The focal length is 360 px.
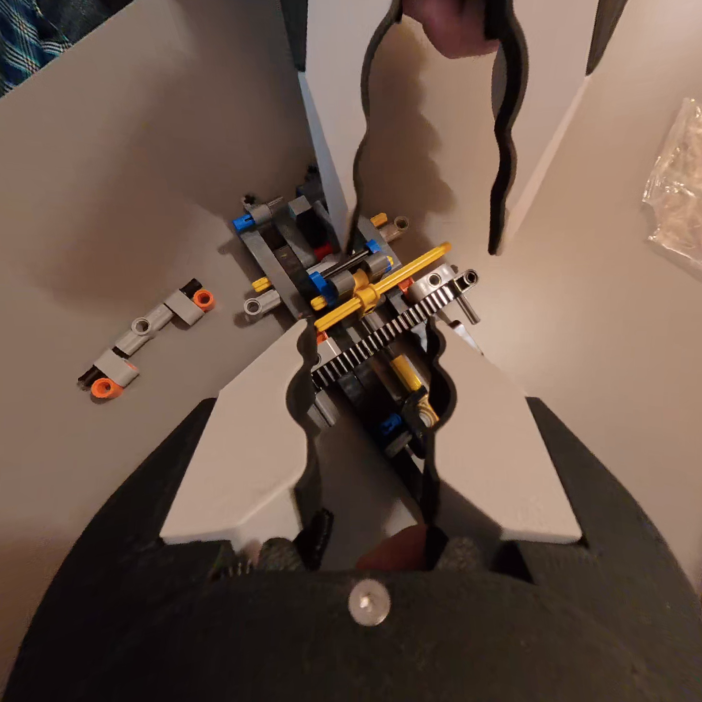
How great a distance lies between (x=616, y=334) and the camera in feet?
0.595

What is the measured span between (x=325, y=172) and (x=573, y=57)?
86mm

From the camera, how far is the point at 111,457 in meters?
0.147

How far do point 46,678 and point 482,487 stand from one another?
6.9cm

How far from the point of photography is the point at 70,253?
0.161 metres

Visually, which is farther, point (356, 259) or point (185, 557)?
point (356, 259)

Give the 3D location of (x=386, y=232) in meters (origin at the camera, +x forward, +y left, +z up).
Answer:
(0.170, -0.018, 0.057)

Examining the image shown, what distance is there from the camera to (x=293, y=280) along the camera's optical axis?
0.526 ft

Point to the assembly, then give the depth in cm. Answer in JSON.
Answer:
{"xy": [344, 281], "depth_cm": 14.4}

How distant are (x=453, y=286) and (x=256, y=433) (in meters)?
0.114

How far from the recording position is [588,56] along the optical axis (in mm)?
106

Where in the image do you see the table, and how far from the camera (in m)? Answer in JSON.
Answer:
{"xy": [181, 368], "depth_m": 0.156}

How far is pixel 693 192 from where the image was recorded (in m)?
0.204

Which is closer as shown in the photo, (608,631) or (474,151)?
(608,631)

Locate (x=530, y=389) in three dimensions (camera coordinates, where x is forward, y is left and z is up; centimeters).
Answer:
(17.0, -8.9, -1.9)

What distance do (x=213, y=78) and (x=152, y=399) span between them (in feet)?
0.526

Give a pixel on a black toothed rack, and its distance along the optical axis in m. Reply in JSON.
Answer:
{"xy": [376, 340], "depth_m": 0.152}

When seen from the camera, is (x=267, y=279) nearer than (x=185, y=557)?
No

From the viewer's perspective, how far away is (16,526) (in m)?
0.139

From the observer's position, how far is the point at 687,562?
6.32 inches
